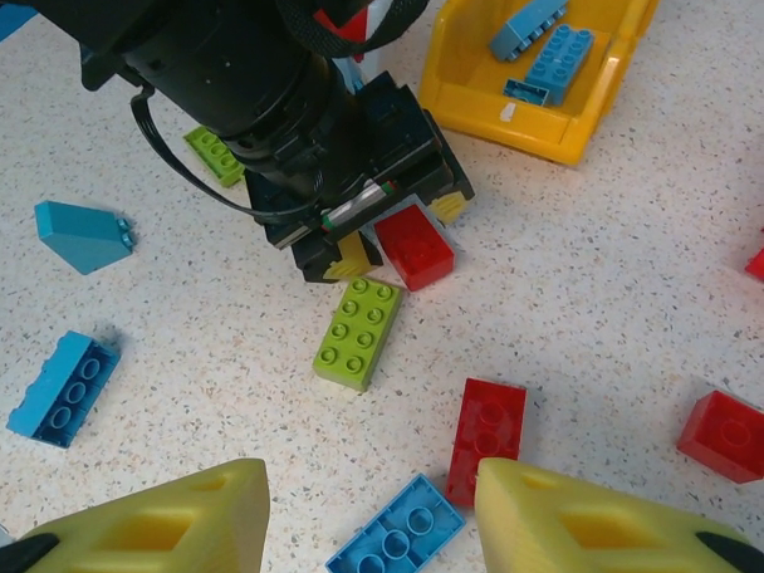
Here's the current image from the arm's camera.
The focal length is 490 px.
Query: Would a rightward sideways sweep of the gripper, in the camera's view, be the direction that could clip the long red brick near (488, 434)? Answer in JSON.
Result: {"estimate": "yes"}
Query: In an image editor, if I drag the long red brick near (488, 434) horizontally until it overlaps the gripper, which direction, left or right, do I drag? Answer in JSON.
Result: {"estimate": "left"}
